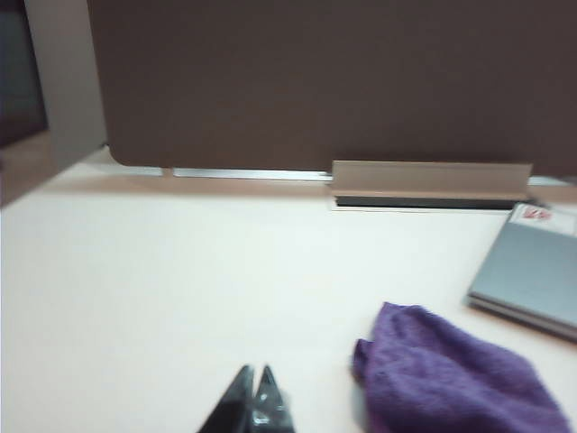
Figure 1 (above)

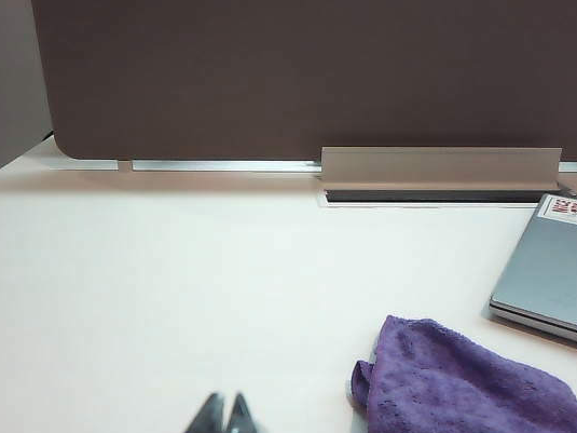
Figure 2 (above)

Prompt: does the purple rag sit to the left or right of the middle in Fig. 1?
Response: Right

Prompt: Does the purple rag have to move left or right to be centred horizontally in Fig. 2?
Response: Left

